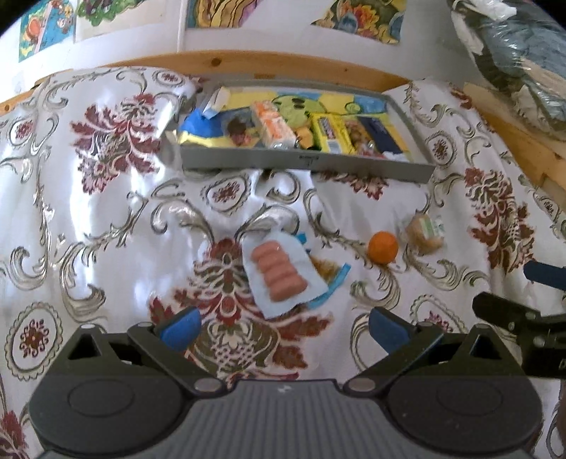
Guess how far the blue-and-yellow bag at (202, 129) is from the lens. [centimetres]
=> About 35.6 centimetres.
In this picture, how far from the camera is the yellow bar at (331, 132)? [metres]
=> About 0.338 metres.
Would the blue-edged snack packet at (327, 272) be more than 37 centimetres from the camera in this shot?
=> No.
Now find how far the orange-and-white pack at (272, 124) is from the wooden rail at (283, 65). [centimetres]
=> About 24.8 centimetres.
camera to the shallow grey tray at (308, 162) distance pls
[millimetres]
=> About 317 millimetres.
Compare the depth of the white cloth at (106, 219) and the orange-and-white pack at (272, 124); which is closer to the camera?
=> The white cloth.
